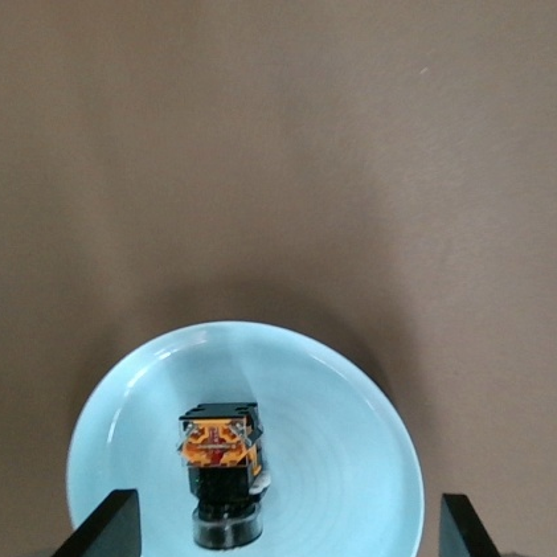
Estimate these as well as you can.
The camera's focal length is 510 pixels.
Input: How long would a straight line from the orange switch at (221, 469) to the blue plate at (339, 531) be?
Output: It comes to 0.077m.
